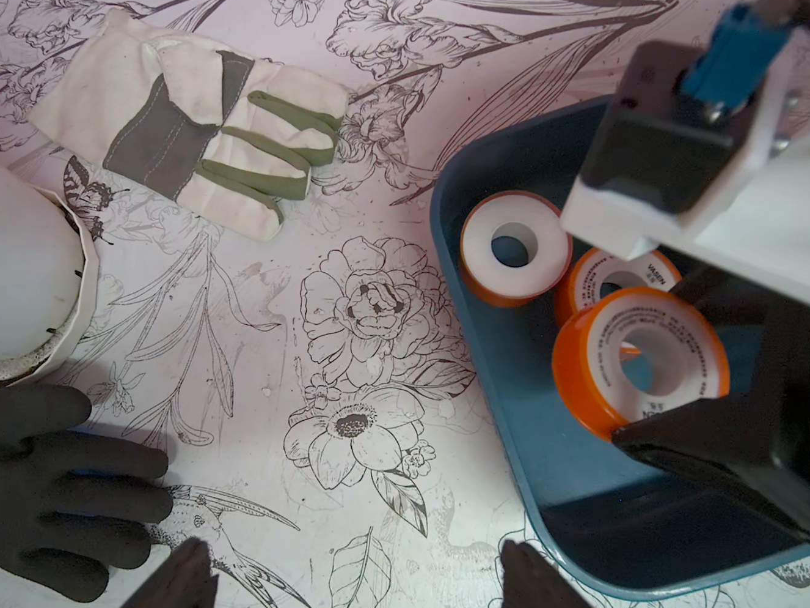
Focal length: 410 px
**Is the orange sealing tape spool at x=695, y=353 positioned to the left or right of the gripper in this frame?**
right

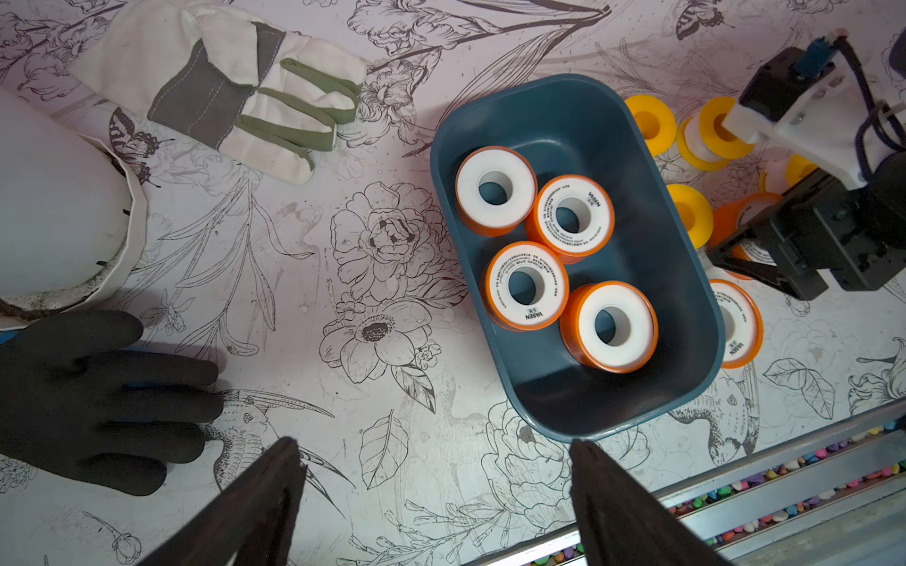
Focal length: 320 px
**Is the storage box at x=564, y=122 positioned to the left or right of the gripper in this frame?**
right

